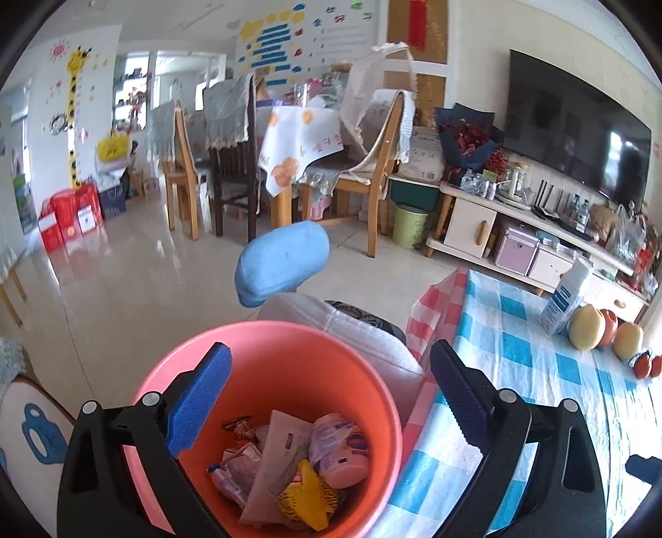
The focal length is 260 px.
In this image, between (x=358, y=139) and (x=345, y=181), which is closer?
(x=358, y=139)

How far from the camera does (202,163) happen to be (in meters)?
1.34

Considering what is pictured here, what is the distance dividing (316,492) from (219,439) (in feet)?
0.50

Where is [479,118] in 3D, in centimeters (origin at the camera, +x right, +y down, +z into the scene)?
(86.2, -91.6, 110.8)

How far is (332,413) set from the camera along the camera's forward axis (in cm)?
25.3

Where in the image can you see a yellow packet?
(306,500)

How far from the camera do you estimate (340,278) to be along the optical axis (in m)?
1.23

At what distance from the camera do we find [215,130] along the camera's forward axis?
102.3 cm

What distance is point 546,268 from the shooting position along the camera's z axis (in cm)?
104.9

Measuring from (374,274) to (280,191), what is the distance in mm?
616

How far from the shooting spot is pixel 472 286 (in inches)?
16.07

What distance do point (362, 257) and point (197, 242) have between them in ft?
3.36

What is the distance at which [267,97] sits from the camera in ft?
3.40

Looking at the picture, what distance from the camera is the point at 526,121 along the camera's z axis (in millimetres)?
962

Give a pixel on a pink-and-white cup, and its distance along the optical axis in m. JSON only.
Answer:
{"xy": [339, 451], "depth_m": 0.187}

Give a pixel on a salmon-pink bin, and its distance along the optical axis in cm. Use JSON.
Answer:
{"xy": [289, 343], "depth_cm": 23.4}

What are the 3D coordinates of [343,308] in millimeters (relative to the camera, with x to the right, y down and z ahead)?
(27, 85, 628)

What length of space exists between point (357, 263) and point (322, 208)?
0.59m

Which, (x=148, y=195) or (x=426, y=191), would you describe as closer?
(x=426, y=191)

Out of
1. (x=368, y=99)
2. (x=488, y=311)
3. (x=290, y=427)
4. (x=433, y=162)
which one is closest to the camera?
(x=290, y=427)

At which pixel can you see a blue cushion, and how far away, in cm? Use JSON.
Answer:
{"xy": [281, 260], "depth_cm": 48.2}
